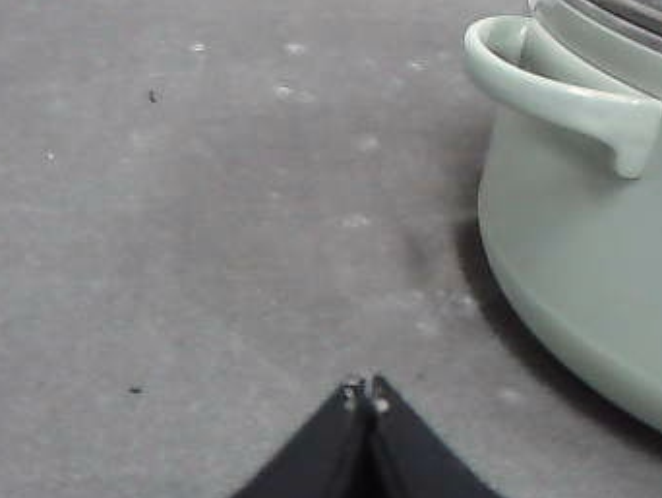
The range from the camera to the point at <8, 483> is 26.9cm.
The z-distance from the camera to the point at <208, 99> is 51.2cm.
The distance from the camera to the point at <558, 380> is 32.3cm.
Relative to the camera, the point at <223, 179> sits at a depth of 43.2cm.
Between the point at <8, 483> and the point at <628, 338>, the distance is 19.3cm.
